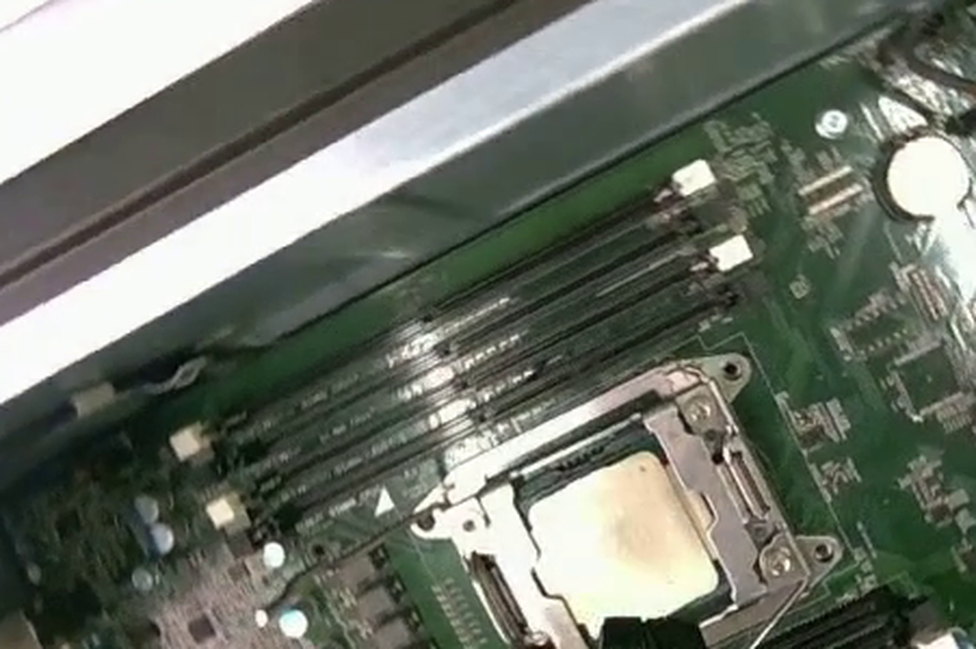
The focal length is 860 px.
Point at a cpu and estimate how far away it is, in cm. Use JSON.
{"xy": [630, 544], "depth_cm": 23.2}
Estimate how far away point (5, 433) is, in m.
0.183
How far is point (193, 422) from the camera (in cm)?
24.4
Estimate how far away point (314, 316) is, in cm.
23.4
